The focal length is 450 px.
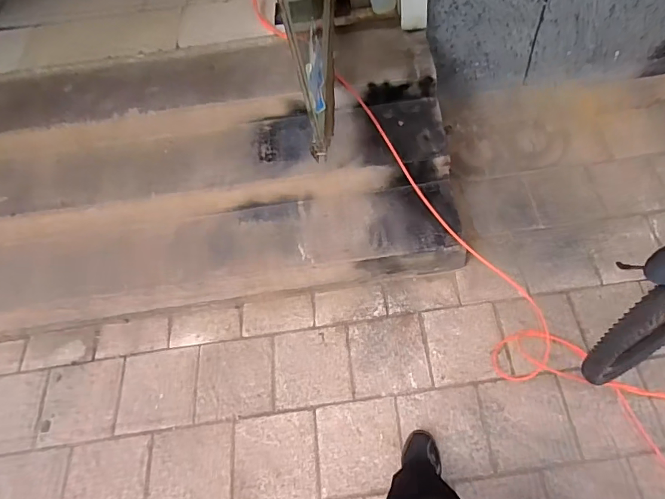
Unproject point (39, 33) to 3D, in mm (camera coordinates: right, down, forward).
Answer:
(-1107, -825, 1797)

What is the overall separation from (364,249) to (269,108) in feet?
1.907

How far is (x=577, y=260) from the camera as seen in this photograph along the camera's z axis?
145.9cm

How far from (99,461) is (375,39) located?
156.0 centimetres

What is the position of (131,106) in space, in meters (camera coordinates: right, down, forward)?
(-0.641, -0.467, 1.509)

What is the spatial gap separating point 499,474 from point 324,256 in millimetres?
809

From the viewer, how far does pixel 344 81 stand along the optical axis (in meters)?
1.422

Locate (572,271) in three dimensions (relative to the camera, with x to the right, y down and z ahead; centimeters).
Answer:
(81.2, 7.4, 145.7)

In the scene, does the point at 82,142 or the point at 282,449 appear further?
the point at 82,142

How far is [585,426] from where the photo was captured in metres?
1.269

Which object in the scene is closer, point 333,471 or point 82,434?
point 333,471

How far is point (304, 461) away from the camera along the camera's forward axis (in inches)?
53.38

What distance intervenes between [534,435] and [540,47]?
52.78 inches

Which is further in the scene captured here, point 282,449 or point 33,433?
point 33,433

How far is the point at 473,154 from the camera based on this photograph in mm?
1700

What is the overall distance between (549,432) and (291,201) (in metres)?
1.062

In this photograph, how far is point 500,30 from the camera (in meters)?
1.511

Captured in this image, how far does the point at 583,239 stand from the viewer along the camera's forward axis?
4.824 feet

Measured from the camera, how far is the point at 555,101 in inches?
69.38

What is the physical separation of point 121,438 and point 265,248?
0.696m

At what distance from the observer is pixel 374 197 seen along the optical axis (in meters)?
1.471
